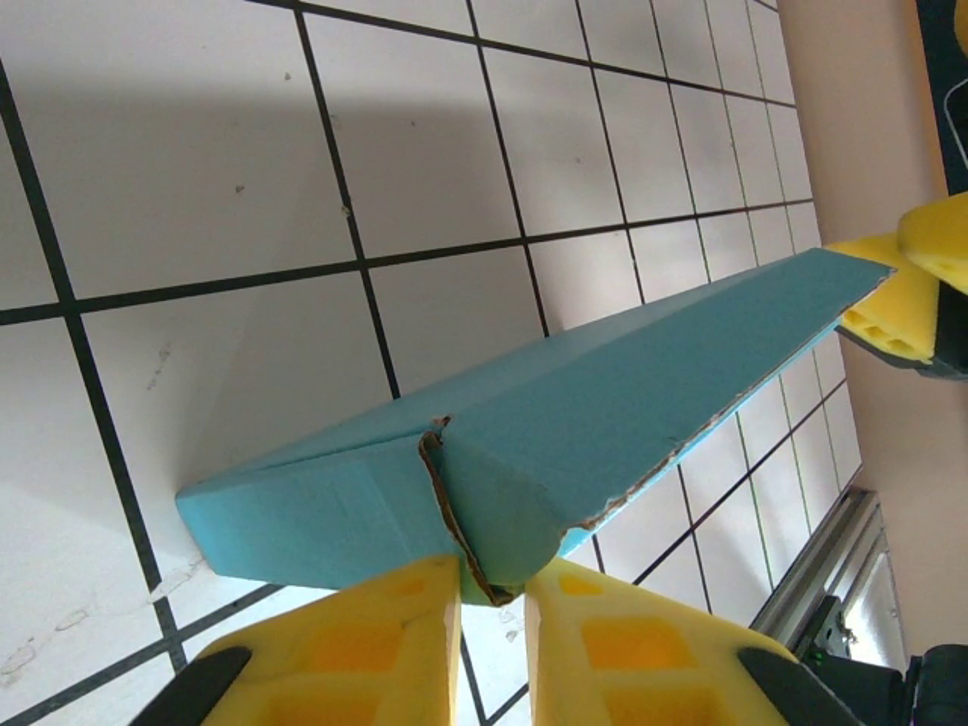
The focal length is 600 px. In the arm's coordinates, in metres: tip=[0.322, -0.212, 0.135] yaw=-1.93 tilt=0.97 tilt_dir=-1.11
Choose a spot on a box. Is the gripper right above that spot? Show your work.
Box: at (605, 409)
Where the gripper would land: (359, 560)
Offset right in the image ≈ 0.016 m
Offset up in the image ≈ 0.028 m
Image right, in the arm's axes = (cos(yaw), sin(yaw)) = (cos(-1.93), sin(-1.93)) = (-0.352, -0.936)
Image up, in the arm's axes = (-sin(yaw), cos(yaw)) = (0.936, -0.352)
Move = offset right × image right + offset up × image up = 0.016 × (-0.352, -0.936) + 0.028 × (0.936, -0.352) = (0.021, -0.025) m
Goal = tip + move = (0.322, -0.212) + (0.021, -0.025) = (0.343, -0.237) m
Distance to move = √(0.021² + (-0.025)²) = 0.033 m
Lined up (within 0.02 m)? 0.033 ≥ 0.02, so no
